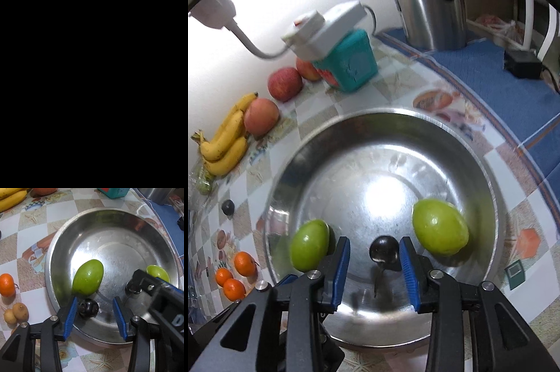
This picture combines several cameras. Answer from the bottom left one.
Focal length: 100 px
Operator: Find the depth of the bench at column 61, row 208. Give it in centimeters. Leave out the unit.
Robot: 19.2
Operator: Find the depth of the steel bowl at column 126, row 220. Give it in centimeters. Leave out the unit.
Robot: 18.3
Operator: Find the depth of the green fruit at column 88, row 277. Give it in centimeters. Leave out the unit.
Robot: 13.0
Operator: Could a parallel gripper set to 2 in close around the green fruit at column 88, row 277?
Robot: Yes
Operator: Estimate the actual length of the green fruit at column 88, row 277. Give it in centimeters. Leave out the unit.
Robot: 5.1
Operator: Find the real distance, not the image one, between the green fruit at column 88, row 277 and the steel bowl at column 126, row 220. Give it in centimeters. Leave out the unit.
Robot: 14.2
